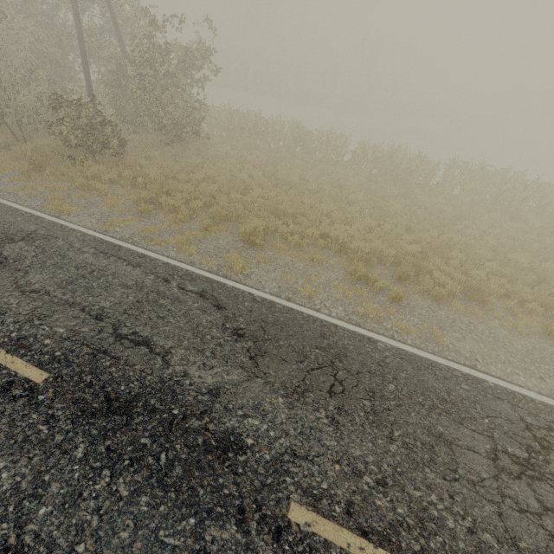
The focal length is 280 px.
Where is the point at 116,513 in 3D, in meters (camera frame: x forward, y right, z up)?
(3.22, -1.87, -2.76)

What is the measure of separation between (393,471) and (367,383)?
55.1 inches

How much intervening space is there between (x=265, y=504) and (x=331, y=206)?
393 inches

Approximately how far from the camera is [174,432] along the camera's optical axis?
3.97 metres

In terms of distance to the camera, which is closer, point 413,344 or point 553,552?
point 553,552

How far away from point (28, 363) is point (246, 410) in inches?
141

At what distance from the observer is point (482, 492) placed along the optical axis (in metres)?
3.91

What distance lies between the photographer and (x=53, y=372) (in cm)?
441

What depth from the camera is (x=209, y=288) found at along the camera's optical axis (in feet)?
21.6

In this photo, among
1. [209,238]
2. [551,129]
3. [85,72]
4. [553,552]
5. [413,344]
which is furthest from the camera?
[551,129]

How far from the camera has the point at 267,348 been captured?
5395 millimetres

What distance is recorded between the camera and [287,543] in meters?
3.22

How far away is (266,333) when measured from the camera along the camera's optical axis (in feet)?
18.7

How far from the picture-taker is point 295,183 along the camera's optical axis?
1270cm

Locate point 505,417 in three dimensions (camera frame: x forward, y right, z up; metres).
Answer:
(4.94, 4.08, -2.51)

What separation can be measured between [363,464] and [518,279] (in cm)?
889

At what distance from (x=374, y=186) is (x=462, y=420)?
37.6ft

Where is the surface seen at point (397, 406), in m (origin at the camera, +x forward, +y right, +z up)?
(4.80, 2.09, -2.24)

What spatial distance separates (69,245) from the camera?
7.13m

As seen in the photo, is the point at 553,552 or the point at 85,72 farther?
the point at 85,72

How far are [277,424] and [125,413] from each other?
2.27m

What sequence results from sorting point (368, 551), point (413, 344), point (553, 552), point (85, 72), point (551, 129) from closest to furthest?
point (368, 551) → point (553, 552) → point (413, 344) → point (85, 72) → point (551, 129)

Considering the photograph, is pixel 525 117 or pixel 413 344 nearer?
pixel 413 344
